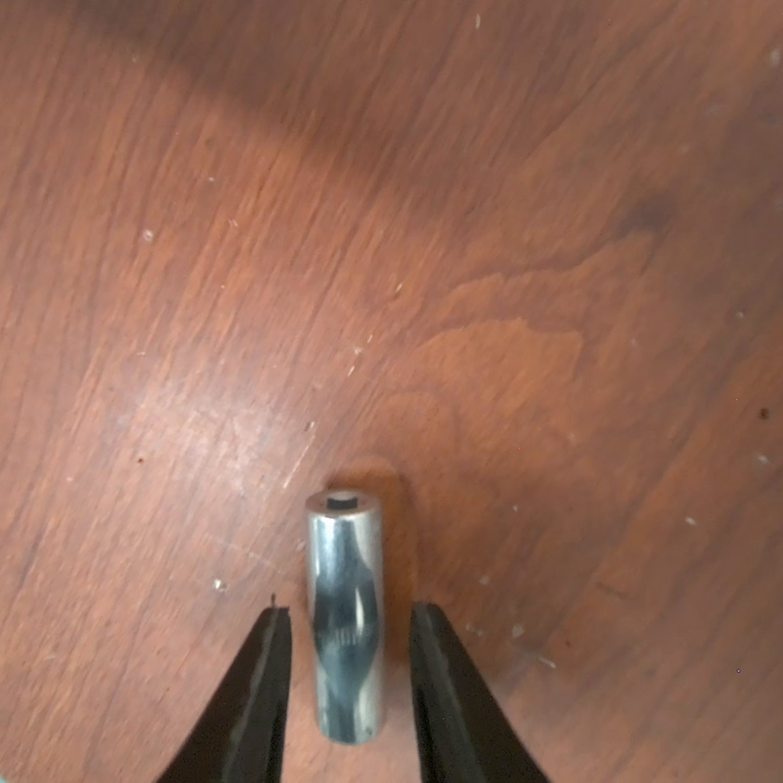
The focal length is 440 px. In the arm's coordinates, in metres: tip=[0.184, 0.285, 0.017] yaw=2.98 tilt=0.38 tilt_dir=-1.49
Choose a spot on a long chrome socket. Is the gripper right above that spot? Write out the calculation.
Long chrome socket: pixel (342, 515)
Going straight down, the gripper lands at: (357, 635)
Error right in the image ~ -0.003 m
Error up in the image ~ 0.026 m
Image right, in the arm's axes = (cos(yaw), sin(yaw)) = (cos(2.98), sin(2.98)) = (-0.987, 0.161)
Image up, in the arm's axes = (-sin(yaw), cos(yaw)) = (-0.161, -0.987)
Move = error right * image right + error up * image up = -0.003 * (-0.987, 0.161) + 0.026 * (-0.161, -0.987) = (-0.001, -0.026) m
New position = tip + move = (0.184, 0.285) + (-0.001, -0.026) = (0.183, 0.259) m
Length of the move = sqrt((-0.001)**2 + (-0.026)**2) = 0.026 m
Lined up (within 0.02 m)? 0.026 >= 0.02, so no
